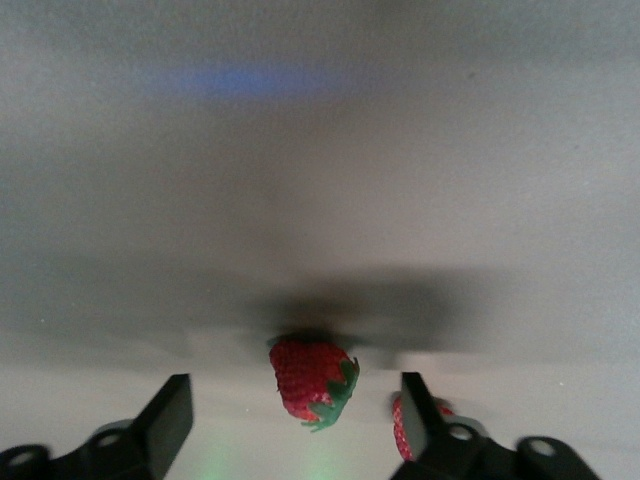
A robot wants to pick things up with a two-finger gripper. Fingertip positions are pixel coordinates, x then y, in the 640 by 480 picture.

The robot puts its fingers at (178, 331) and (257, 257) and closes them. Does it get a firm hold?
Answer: No

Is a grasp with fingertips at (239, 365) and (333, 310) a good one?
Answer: No

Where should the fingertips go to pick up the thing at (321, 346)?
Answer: [[245, 354], [386, 373]]

